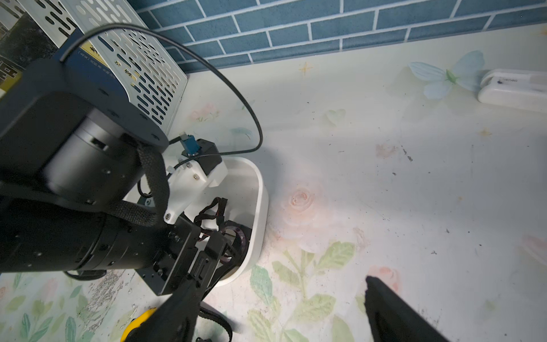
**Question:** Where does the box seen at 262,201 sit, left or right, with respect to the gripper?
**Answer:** left

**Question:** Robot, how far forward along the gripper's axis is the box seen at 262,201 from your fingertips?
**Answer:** ~0.166m

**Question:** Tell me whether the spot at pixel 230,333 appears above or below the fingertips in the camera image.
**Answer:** below

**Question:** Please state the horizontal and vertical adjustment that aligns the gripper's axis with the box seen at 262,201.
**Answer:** 0.021m left, 0.062m down

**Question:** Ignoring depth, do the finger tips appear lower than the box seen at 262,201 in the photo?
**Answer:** yes

